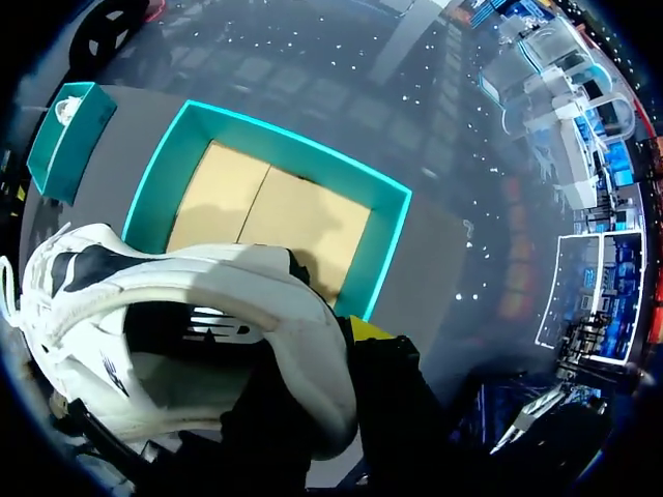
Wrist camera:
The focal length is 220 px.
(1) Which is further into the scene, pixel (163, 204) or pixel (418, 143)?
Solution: pixel (418, 143)
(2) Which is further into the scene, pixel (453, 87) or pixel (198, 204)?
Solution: pixel (453, 87)
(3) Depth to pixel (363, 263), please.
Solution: 35.9 cm
